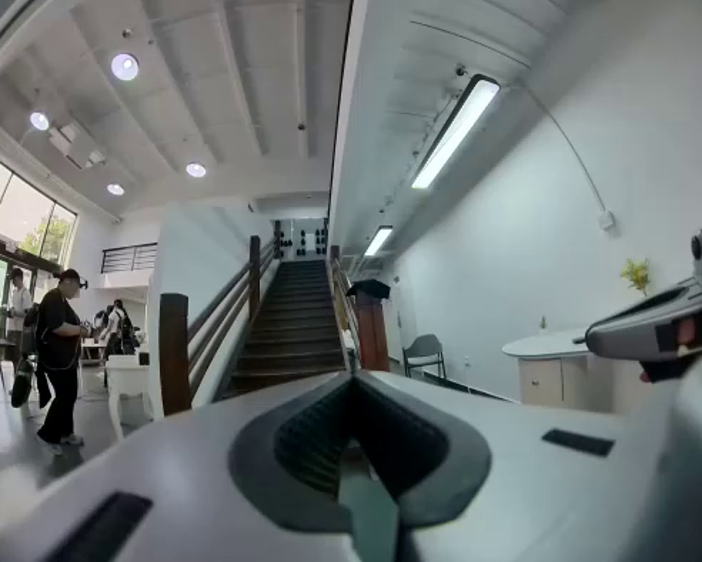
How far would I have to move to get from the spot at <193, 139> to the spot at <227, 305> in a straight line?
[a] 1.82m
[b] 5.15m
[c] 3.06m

b

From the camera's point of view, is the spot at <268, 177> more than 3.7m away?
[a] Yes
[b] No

a

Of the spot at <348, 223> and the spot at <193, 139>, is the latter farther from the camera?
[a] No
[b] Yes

b

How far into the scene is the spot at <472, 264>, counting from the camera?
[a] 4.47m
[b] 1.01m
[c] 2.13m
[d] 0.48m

c

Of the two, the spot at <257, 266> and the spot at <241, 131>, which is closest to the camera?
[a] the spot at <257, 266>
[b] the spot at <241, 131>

a

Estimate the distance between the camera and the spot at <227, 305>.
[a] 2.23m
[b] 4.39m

a

